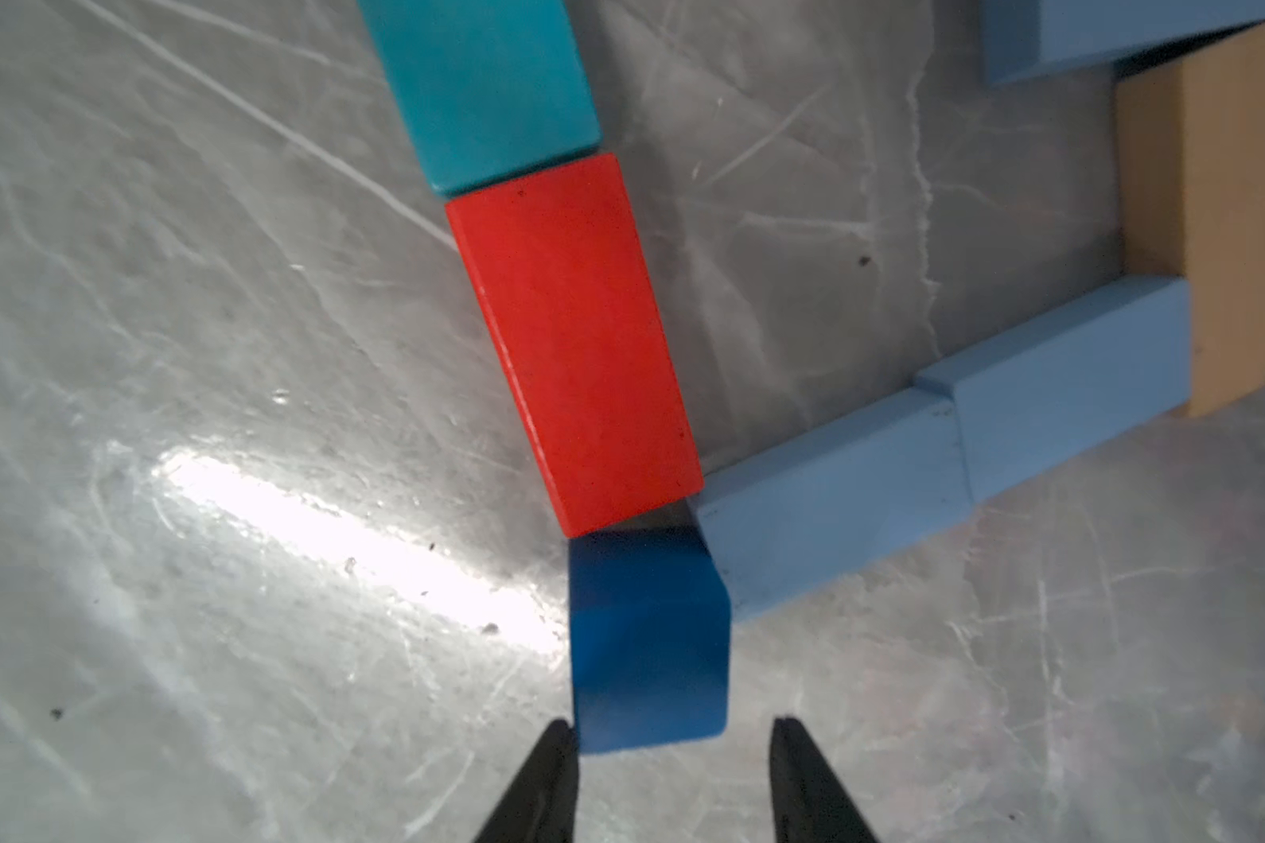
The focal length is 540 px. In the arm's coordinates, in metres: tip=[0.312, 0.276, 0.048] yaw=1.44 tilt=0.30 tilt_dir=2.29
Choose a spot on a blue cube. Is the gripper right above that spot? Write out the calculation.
Blue cube: at (647, 641)
Spot straight below the gripper: (665, 737)
Error right in the picture ~ -0.003 m
Error up in the picture ~ 0.019 m
Picture right, in the arm's axes = (cos(yaw), sin(yaw)) = (cos(1.44), sin(1.44)) = (0.130, 0.991)
Picture up, in the arm's axes = (-sin(yaw), cos(yaw)) = (-0.991, 0.130)
Move = error right * picture right + error up * picture up = -0.003 * (0.130, 0.991) + 0.019 * (-0.991, 0.130) = (-0.019, -0.001) m
Target = tip + move = (0.312, 0.276) + (-0.019, -0.001) = (0.293, 0.275) m
Distance to move = sqrt((-0.019)**2 + (-0.001)**2) = 0.019 m
Lined up (within 0.02 m)? 0.019 < 0.02, so yes
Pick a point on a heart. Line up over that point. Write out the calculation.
Heart: at (574, 336)
Spot straight below the gripper: (665, 737)
Error right in the picture ~ -0.014 m
Error up in the picture ~ 0.068 m
Picture right, in the arm's axes = (cos(yaw), sin(yaw)) = (cos(1.44), sin(1.44)) = (0.130, 0.991)
Picture up, in the arm's axes = (-sin(yaw), cos(yaw)) = (-0.991, 0.130)
Move = error right * picture right + error up * picture up = -0.014 * (0.130, 0.991) + 0.068 * (-0.991, 0.130) = (-0.069, -0.005) m
Target = tip + move = (0.312, 0.276) + (-0.069, -0.005) = (0.243, 0.271) m
Distance to move = sqrt((-0.069)**2 + (-0.005)**2) = 0.069 m
Lined up before moving (within 0.02 m)? 0.069 >= 0.02, so no
